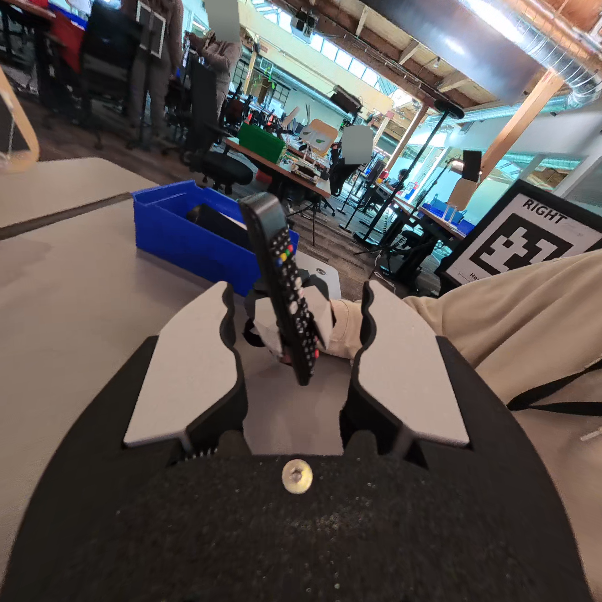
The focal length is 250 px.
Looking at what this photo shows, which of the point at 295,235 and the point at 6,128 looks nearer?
the point at 6,128

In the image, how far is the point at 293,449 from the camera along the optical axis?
12.41 inches

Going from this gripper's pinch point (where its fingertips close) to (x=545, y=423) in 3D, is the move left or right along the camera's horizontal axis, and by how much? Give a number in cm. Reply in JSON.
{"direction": "right", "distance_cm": 33.2}

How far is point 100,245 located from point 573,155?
18.850 ft

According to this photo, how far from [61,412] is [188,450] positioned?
280mm

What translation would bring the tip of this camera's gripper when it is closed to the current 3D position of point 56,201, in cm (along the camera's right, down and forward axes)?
(-46.0, -17.8, 33.3)

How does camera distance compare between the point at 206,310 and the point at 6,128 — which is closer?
the point at 206,310

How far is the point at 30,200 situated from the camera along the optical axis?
44.8 centimetres

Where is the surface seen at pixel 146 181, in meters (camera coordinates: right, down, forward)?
(-0.440, -0.341, 0.719)

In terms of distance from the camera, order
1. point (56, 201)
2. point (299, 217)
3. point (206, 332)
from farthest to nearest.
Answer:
point (299, 217) > point (56, 201) > point (206, 332)

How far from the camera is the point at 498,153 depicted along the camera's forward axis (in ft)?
11.461

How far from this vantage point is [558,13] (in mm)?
2591

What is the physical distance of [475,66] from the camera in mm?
3214

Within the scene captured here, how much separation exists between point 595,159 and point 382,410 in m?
5.457

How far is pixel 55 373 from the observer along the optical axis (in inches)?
10.41

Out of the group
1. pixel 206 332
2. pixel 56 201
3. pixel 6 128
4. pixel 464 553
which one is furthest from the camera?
pixel 56 201

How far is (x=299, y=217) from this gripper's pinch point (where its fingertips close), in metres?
3.606

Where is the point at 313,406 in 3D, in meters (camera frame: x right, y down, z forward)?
(0.019, 0.158, 0.379)

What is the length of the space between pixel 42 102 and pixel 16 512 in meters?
3.790

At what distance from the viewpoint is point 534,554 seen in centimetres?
4.3

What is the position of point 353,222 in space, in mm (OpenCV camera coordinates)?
(1010, -1520, 4886)

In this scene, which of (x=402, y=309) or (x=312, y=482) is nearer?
(x=312, y=482)

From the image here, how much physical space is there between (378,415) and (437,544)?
0.088ft

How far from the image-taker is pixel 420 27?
3.049 metres

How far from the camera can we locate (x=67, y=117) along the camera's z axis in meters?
2.530

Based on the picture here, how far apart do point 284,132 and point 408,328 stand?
285.3 centimetres

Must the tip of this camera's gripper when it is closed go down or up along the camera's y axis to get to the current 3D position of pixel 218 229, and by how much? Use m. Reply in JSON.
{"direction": "up", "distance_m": 0.147}
